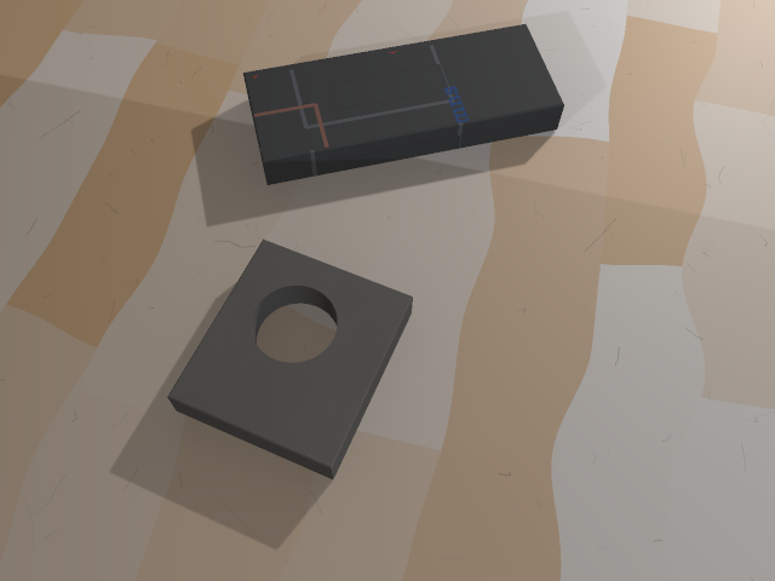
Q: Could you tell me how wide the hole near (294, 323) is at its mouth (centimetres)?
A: 3.3
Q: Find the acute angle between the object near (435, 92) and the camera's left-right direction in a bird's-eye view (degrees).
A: 14
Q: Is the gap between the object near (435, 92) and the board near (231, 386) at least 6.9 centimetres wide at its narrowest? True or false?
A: False
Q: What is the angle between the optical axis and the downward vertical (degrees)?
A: 29
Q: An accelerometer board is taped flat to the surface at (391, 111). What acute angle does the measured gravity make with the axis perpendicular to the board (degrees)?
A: 0
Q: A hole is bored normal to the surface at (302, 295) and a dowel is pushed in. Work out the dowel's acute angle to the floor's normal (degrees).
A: 90
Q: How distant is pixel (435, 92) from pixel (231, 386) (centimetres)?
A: 16.1
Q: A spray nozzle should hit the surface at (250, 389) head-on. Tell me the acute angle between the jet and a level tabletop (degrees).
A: 90
